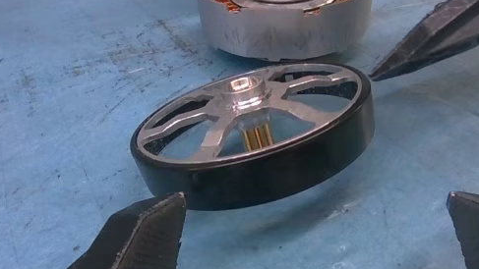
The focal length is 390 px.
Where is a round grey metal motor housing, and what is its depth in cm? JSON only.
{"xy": [269, 28], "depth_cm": 18.1}
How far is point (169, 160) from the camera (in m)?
0.12
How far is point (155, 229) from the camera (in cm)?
8.2
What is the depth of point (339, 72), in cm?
14.1
